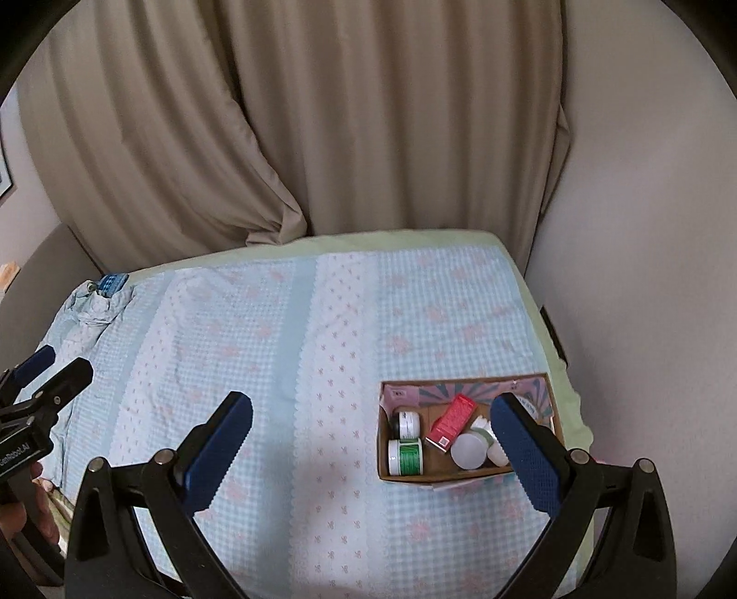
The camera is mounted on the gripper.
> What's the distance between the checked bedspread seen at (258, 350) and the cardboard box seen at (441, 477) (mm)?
509 millimeters
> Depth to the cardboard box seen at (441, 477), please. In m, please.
0.363 meters
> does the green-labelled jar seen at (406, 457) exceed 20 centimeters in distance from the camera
yep
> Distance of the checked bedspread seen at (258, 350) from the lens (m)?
0.660 meters
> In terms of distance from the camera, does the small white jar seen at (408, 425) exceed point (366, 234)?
nope
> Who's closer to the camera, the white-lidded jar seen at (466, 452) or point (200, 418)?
the white-lidded jar seen at (466, 452)
